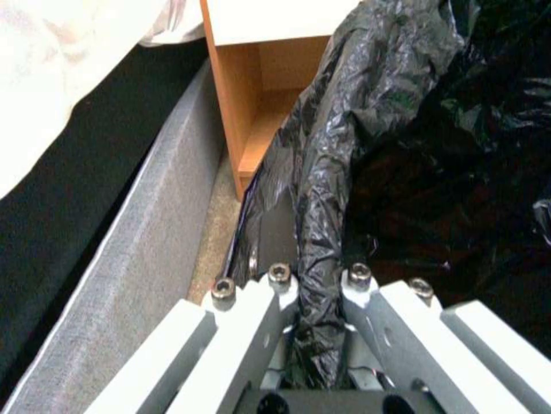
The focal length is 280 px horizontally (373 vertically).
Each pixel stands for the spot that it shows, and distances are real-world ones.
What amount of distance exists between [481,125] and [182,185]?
0.47 meters

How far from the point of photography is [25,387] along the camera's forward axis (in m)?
0.27

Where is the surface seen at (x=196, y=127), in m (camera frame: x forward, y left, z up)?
(0.601, 0.173, 0.127)

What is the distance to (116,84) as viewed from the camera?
0.40 m

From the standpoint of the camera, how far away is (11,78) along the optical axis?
199 mm

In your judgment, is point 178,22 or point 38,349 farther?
point 178,22

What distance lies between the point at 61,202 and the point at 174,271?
0.665 ft

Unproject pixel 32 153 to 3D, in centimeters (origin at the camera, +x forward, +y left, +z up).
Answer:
(23.0, 20.4, 3.4)

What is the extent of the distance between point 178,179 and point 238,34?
0.22 metres

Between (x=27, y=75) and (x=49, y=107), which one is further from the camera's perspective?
(x=49, y=107)

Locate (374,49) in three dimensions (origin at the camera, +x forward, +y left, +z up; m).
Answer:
(0.127, -0.044, 0.053)

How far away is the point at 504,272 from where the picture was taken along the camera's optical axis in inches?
8.14

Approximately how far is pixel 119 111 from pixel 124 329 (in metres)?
0.23

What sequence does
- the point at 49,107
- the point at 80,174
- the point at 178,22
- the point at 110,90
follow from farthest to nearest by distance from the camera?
the point at 178,22, the point at 110,90, the point at 80,174, the point at 49,107

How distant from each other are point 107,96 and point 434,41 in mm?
401

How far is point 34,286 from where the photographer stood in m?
0.29

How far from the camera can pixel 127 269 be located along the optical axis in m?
0.37

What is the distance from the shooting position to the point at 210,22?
46.7 cm

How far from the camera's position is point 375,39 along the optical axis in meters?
0.13

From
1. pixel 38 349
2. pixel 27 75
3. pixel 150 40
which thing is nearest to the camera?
pixel 27 75

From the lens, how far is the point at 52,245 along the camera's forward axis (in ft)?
1.01

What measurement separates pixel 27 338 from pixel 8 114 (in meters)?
0.19
